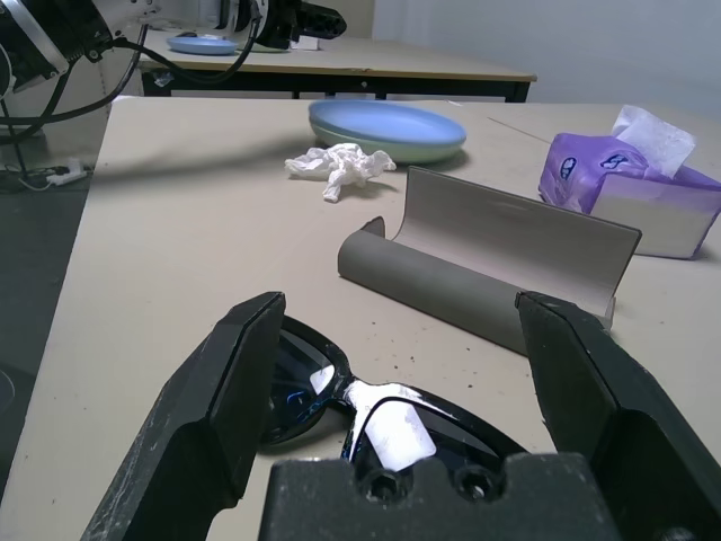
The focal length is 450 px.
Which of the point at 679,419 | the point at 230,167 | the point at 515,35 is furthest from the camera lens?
the point at 515,35

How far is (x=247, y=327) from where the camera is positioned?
0.102 meters

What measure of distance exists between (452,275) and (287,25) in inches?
11.92

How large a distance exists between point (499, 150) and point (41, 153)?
98.27 inches

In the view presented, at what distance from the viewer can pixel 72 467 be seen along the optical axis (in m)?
0.149

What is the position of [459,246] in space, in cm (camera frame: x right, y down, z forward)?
(7.4, -1.6, 32.0)

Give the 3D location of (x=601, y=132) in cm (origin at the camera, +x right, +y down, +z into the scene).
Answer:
(42.6, -23.8, 77.0)

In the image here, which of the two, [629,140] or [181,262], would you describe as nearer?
[181,262]

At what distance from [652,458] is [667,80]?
1.863 metres

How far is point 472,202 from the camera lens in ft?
1.002

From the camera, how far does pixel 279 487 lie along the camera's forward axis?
0.059 m

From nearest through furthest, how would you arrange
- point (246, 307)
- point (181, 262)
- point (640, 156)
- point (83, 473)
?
point (246, 307) → point (83, 473) → point (181, 262) → point (640, 156)

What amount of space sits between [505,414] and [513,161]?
1.405 feet

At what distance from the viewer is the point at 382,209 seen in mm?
379

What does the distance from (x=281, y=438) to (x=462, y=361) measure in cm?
9.9

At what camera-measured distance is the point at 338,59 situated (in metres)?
1.367

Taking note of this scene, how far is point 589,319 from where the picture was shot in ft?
0.327

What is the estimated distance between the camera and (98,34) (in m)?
0.343

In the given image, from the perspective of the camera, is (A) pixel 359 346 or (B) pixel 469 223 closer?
(A) pixel 359 346

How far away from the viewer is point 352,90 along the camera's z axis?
4.248ft

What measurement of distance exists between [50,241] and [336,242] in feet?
6.144

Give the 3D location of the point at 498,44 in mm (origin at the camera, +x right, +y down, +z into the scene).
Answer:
(687, -1085, 2139)
